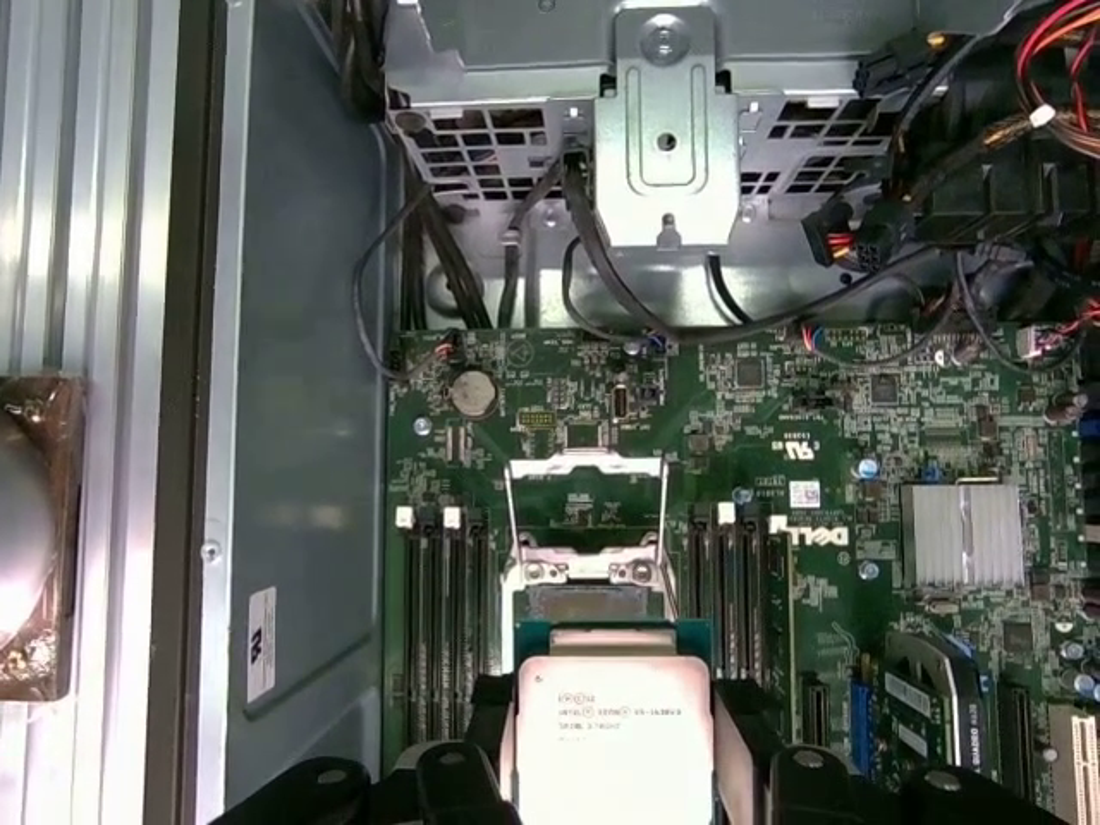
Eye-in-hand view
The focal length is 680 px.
How wide does the silver heatsink measure in cm? My estimate is 4.7 cm.
Which is the closer of the two, the metal drive cage or the cpu cover? The metal drive cage is closer.
So how far away from us is the silver heatsink in this picture in cm? 28.0 cm or so.
